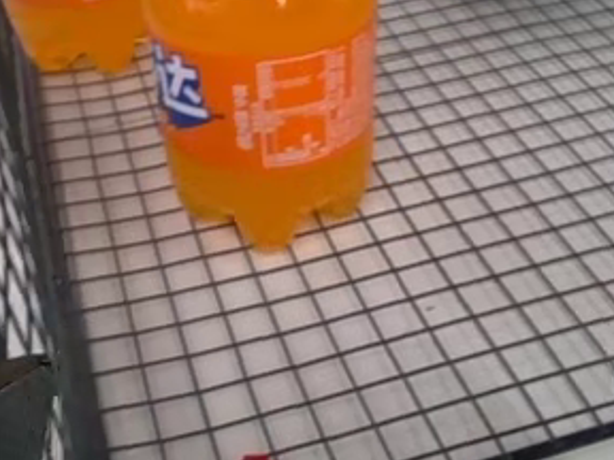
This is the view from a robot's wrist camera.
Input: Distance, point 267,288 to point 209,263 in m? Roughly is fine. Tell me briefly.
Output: Around 0.02 meters.
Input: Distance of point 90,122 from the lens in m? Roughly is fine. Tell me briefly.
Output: 0.31 meters from the camera.
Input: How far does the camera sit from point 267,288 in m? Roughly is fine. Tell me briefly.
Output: Estimated at 0.24 meters.
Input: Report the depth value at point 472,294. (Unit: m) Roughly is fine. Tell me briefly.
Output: The camera is 0.23 meters from point 472,294.
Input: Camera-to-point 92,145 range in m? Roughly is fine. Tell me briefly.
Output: It's 0.30 meters away.
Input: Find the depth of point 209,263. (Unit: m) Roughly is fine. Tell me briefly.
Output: Estimated at 0.25 meters.
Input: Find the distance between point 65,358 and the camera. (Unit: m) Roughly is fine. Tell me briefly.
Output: Its depth is about 0.22 meters.
